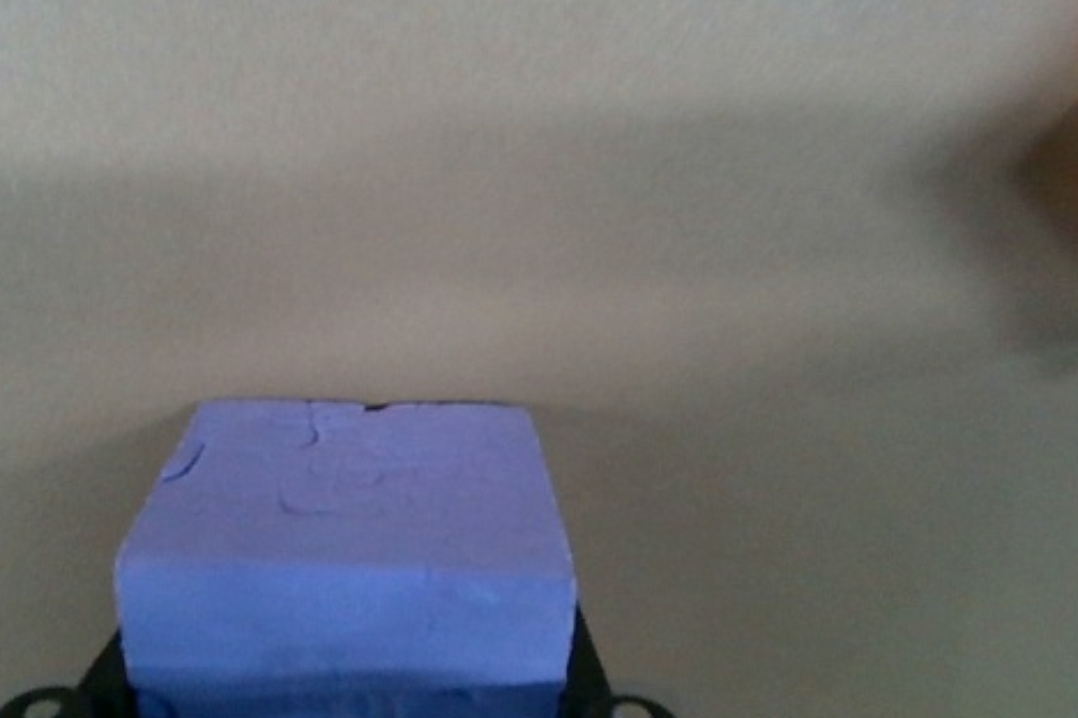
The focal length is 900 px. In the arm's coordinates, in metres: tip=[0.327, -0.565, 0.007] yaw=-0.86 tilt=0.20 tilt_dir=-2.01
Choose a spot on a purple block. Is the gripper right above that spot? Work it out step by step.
Purple block: pixel (346, 574)
Spot straight below the gripper: (361, 655)
Gap right in the image: about -0.002 m
Gap up in the image: about 0.041 m
Image right, in the arm's axes = (cos(yaw), sin(yaw)) = (cos(-0.86), sin(-0.86)) = (0.652, -0.758)
Image up, in the arm's axes = (-sin(yaw), cos(yaw)) = (0.758, 0.652)
Move = gap right * image right + gap up * image up = -0.002 * (0.652, -0.758) + 0.041 * (0.758, 0.652) = (0.030, 0.028) m
Target = tip + move = (0.327, -0.565) + (0.030, 0.028) = (0.357, -0.537) m
Distance to move = sqrt(0.030^2 + 0.028^2) = 0.041 m
Lined up (within 0.02 m)? 0.041 >= 0.02, so no
